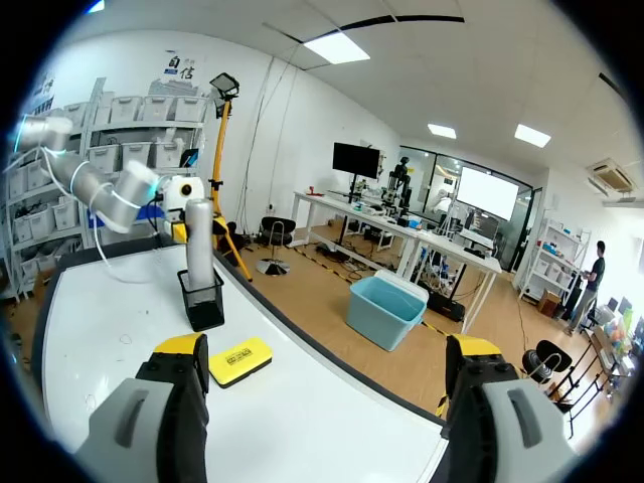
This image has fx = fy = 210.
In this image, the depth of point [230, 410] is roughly 0.21 m.
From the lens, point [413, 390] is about 1.04 m away.
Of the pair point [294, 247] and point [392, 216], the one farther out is point [294, 247].
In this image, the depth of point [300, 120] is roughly 2.78 m.
